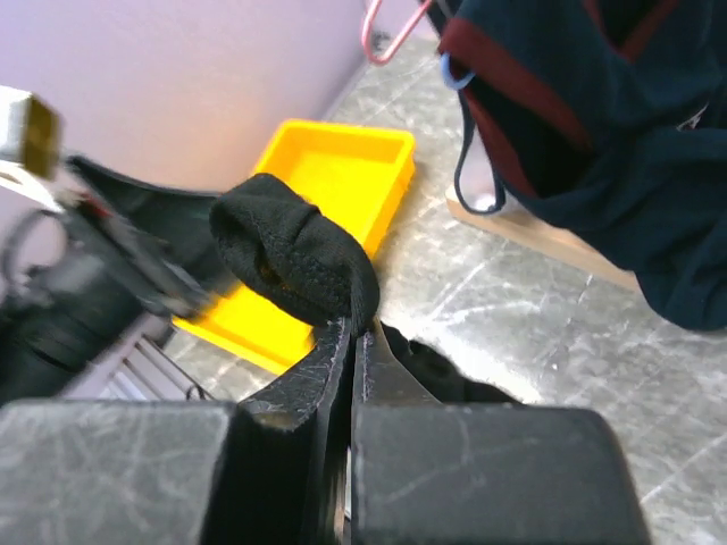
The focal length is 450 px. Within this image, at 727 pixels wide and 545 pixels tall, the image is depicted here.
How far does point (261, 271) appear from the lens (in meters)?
0.162

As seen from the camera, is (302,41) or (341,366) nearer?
(341,366)

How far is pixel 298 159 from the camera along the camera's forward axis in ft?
2.514

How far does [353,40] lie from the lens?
84.6 centimetres

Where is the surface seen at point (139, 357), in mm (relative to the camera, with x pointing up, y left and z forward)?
(-138, 372, 705)

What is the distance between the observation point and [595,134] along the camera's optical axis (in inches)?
13.28

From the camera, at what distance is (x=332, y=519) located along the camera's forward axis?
0.073 metres

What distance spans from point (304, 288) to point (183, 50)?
59.9 centimetres

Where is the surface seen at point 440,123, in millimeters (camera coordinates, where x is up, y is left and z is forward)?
(231, -106, 699)

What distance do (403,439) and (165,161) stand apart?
0.707 meters

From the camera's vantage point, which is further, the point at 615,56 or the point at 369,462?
the point at 615,56

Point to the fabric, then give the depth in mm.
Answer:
(354, 329), 123 mm

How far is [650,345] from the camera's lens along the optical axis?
0.462 meters

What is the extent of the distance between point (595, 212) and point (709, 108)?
130 mm

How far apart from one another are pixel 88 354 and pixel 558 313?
1.496 ft

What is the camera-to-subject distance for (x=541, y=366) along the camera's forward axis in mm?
491

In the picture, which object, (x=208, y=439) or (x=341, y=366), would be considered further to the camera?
(x=341, y=366)

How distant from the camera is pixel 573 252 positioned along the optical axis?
1.629 ft
